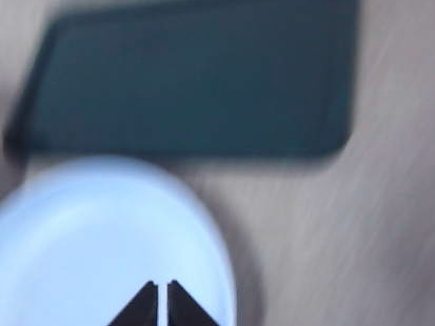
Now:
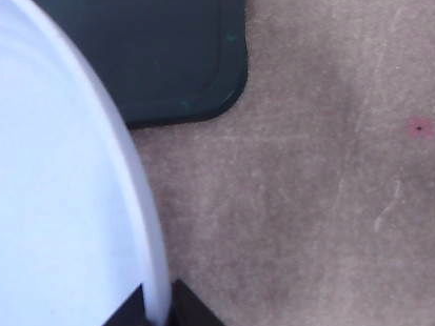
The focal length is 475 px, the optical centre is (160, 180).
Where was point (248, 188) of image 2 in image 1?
[342, 228]
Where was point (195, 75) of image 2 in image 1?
[303, 126]
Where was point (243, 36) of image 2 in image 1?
[352, 100]
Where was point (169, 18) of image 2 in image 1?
[283, 77]
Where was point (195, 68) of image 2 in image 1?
[304, 121]
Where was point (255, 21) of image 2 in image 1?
[362, 89]
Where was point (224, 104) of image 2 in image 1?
[328, 154]
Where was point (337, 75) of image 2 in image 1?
[434, 143]
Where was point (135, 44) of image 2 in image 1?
[250, 94]
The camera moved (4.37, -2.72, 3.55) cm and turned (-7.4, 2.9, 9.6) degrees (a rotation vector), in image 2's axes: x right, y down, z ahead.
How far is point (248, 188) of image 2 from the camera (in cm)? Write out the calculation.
Same point in image 1: (342, 228)
Lens distortion: small
Without the rotation = (342, 228) rotated by (7.4, -2.9, -9.6) degrees = (315, 138)
Disparity in x = 315 − 248 = 67 px
Pixels from centre = 315 − 160 = 155 px
Depth = (focal length × move right − pixels from centre × move ahead) / disparity = (475 × 4.37 − 155 × 3.55) / 67 = (2075.75 − 550.25) / 67 = 1525.5 / 67 = 22.8 cm
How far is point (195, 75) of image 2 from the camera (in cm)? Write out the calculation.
Same point in image 1: (303, 126)
Lens distortion: small
Without the rotation = (303, 126) rotated by (7.4, -2.9, -9.6) degrees = (264, 42)
Disparity in x = 264 − 195 = 69 px
Pixels from centre = 264 − 160 = 104 px
Depth = (focal length × move right − pixels from centre × move ahead) / disparity = (475 × 4.37 − 104 × 3.55) / 69 = (2075.75 − 369.2) / 69 = 1706.55 / 69 = 24.7 cm
